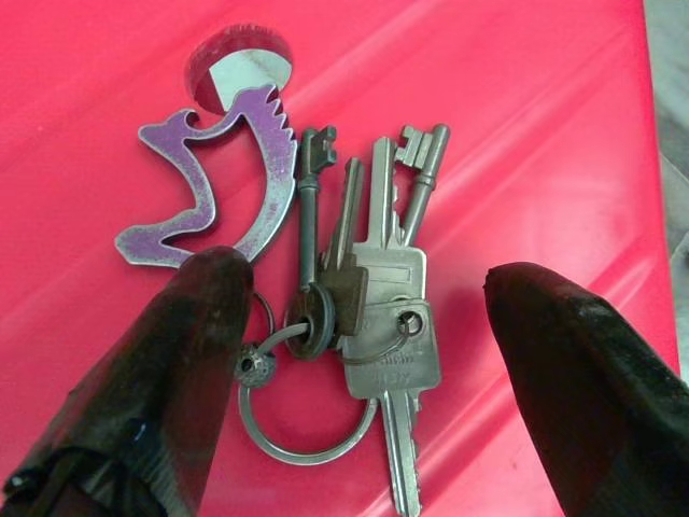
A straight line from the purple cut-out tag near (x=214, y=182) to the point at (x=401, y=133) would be 5.4 cm long.
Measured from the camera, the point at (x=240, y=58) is 12.4 cm away.
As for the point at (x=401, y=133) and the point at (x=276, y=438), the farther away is the point at (x=401, y=133).
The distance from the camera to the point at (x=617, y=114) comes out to 13.0 cm.
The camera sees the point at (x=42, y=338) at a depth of 10.6 cm.
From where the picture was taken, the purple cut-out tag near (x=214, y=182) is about 11.9 cm away.
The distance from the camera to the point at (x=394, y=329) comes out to 10.1 cm.
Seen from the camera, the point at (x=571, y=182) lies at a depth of 12.9 cm.
